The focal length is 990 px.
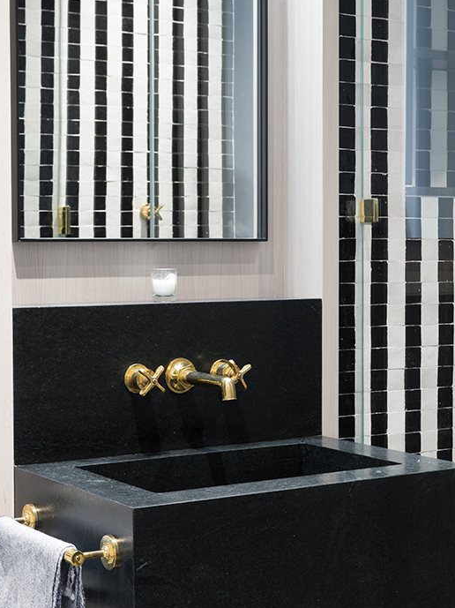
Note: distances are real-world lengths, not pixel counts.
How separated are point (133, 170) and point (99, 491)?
0.78 metres

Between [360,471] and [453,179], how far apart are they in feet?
1.98

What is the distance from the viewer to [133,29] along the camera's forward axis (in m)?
2.15

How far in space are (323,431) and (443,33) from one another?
0.93m

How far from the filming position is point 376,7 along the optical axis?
82.4 inches

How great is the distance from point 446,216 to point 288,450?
639mm

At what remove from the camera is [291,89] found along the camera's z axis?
235cm

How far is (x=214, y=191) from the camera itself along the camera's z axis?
7.44ft

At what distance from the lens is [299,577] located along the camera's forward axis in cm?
172

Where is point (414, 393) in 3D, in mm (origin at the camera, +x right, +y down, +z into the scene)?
(386, 183, 2021)

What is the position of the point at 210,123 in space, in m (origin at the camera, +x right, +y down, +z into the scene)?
(-0.04, -0.41, 2.25)

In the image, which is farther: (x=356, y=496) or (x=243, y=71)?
(x=243, y=71)

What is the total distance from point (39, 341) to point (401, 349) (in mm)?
741

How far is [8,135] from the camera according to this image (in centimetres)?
193

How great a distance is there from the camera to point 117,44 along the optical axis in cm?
214

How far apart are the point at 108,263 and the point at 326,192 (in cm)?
52

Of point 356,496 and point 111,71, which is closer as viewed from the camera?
point 356,496

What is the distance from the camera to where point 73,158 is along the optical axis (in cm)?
208

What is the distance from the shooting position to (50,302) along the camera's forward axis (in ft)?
6.84

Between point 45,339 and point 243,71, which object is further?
point 243,71

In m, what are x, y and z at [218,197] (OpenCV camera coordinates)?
(-0.02, -0.25, 2.27)
